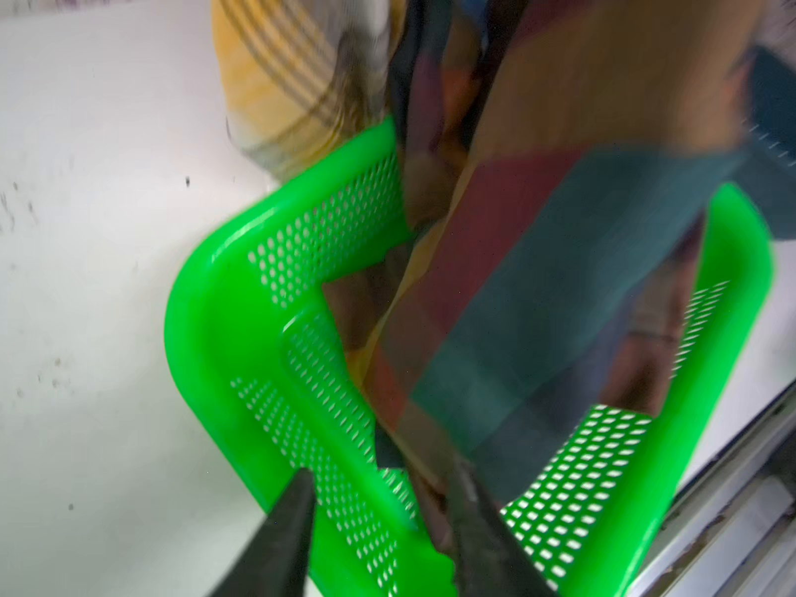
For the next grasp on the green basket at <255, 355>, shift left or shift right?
left
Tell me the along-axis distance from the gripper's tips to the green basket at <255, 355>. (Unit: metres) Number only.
0.128
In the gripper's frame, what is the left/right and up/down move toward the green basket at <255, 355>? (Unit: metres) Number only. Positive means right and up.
-0.090, -0.053
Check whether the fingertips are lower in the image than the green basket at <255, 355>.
yes
